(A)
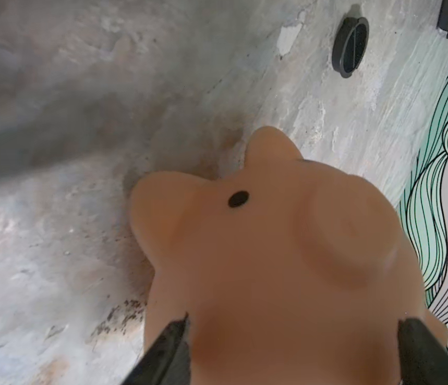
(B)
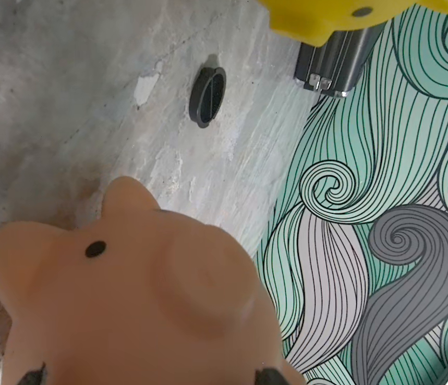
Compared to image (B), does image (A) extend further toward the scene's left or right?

left

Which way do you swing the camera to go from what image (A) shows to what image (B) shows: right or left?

right

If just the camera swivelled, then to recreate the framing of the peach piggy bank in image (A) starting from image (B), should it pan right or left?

left

